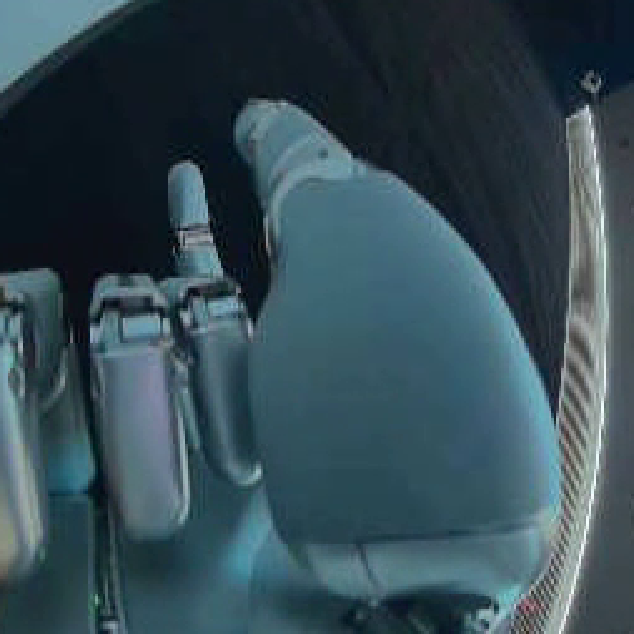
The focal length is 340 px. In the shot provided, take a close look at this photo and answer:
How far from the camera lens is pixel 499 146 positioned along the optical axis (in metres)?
1.21

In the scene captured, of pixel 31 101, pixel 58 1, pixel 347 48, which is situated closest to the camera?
pixel 58 1

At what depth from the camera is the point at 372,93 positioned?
31.40 inches

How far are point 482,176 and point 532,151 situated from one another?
0.66 metres

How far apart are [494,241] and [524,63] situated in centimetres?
130.7

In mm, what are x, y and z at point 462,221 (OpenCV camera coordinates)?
(454, -222, 979)

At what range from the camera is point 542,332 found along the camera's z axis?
128.8cm

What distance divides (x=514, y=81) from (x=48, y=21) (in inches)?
78.92

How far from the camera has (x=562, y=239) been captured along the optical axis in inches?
61.21

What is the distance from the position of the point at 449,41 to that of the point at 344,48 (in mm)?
647

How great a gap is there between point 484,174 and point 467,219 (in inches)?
9.12

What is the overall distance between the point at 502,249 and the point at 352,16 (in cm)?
81.9

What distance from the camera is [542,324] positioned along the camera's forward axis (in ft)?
4.25

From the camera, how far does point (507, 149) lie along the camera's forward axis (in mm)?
1254

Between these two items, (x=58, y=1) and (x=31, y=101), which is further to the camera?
(x=31, y=101)

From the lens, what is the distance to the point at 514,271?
46.14 inches

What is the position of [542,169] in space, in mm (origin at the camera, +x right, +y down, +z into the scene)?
(1205, -565, 1495)

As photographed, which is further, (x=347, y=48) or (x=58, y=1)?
(x=347, y=48)

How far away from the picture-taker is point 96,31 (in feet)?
0.49

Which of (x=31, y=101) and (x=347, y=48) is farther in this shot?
(x=347, y=48)

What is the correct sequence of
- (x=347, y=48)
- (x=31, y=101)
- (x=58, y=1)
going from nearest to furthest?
(x=58, y=1) < (x=31, y=101) < (x=347, y=48)

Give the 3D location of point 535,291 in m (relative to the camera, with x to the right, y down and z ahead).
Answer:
(0.913, -0.051, 1.266)

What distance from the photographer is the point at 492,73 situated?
50.67 inches
